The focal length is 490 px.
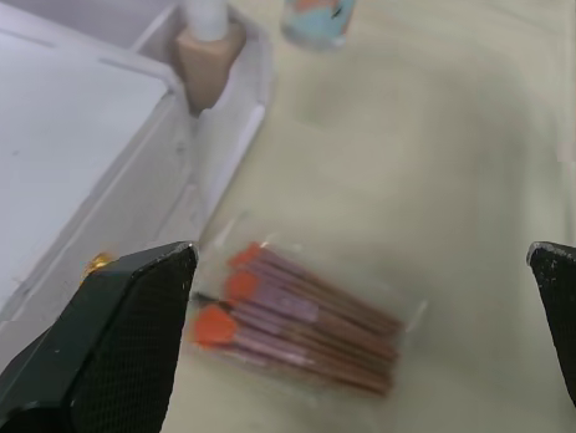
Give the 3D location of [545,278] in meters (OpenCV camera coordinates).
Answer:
(0.050, 0.012, 0.092)

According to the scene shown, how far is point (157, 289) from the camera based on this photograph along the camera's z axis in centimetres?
8.1

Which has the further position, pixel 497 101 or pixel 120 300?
pixel 497 101

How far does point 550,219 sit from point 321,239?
0.512 ft

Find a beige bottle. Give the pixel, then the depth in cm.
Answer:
[204,34], 27.9 cm

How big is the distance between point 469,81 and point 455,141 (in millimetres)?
73

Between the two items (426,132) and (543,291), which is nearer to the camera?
(543,291)

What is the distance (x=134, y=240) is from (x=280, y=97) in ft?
0.67

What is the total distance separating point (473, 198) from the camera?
32.5cm

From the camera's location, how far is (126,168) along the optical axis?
18.5cm

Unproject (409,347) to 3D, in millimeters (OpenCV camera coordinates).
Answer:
(67, 71, 264)

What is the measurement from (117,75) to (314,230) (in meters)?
0.15

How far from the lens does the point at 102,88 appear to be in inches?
7.83

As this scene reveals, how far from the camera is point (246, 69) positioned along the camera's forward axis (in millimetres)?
303

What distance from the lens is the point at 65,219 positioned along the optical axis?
164mm

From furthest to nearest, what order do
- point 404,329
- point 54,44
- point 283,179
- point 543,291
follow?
1. point 283,179
2. point 404,329
3. point 54,44
4. point 543,291

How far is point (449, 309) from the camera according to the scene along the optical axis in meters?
0.28

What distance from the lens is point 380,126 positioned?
362 mm
